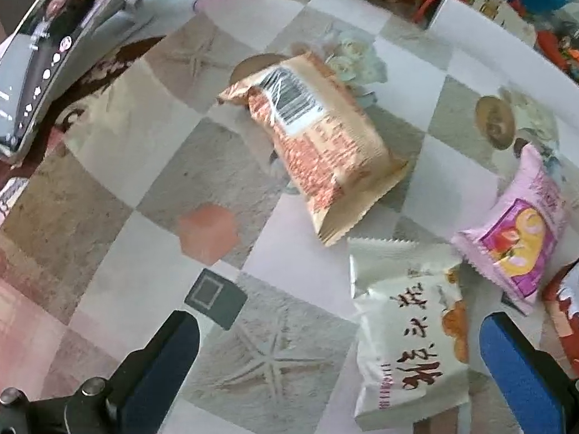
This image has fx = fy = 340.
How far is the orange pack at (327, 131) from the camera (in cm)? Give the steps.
Physical size ≈ 4.5 cm
Edge pixels: (283, 163), (360, 108)
Size in pixels = √((360 − 283)² + (163 − 108)²) = 95 px
Depth = focal length × physical size / size in pixels = 340 × 4.5 / 95 = 16.1 cm
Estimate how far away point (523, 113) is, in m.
0.251
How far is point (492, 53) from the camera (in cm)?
27.7
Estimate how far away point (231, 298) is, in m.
0.146
